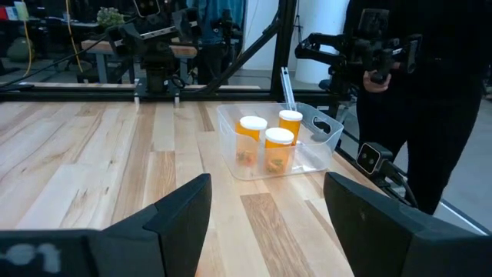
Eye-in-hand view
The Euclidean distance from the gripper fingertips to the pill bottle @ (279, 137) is 0.288 meters.
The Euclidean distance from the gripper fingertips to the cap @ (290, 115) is 0.338 meters.
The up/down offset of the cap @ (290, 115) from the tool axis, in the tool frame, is 0.052 meters down.
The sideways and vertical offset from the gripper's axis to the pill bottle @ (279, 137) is 0.038 meters to the right and 0.073 meters down.
